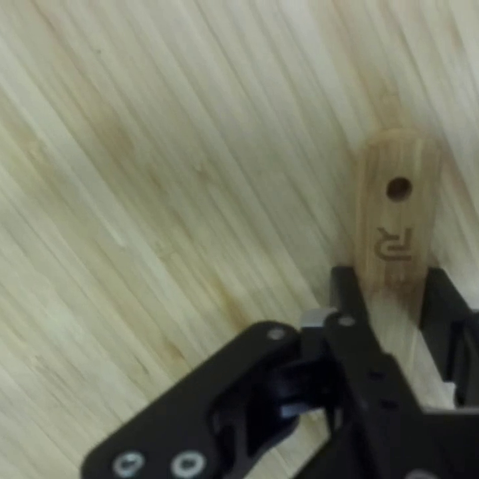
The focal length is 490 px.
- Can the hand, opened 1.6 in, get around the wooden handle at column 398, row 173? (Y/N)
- Y
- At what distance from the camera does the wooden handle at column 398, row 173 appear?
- The camera is 5.8 in from the wooden handle at column 398, row 173.
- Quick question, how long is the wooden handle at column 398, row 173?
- 2.1 in, roughly.
